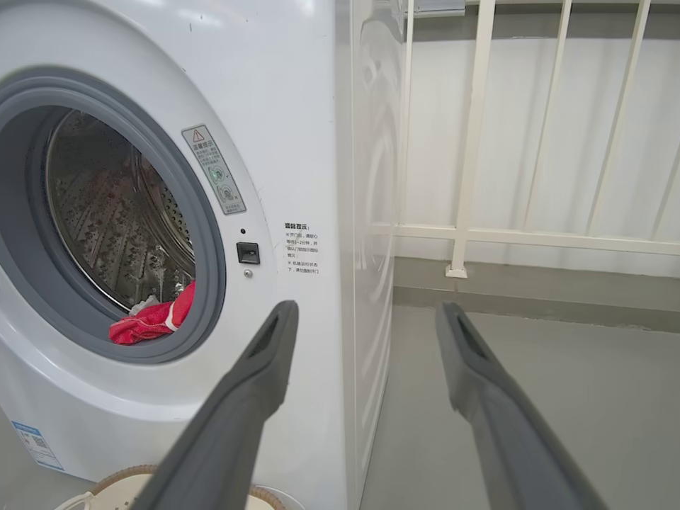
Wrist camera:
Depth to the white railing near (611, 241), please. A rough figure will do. 43 inches
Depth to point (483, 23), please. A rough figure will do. 39 inches
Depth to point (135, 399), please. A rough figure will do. 19 inches
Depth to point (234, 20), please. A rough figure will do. 10 inches
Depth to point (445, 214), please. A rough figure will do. 50 inches
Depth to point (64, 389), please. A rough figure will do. 19 inches
